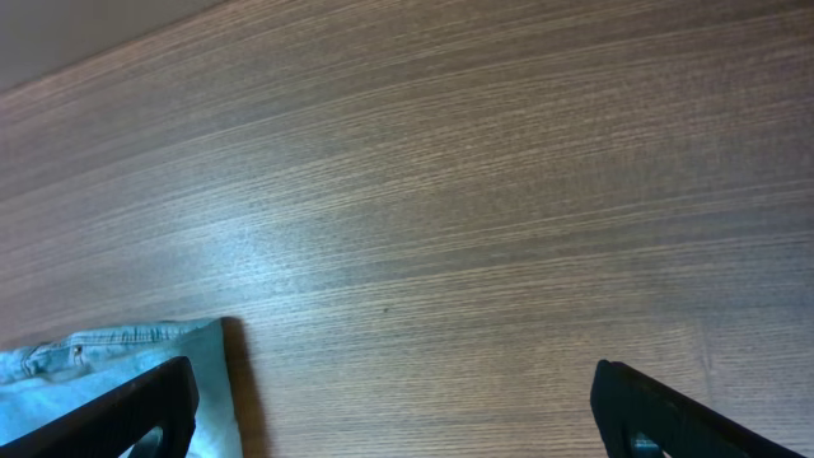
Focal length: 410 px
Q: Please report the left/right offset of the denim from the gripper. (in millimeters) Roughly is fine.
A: 283 mm left
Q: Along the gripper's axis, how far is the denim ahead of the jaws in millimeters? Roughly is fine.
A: 180 mm
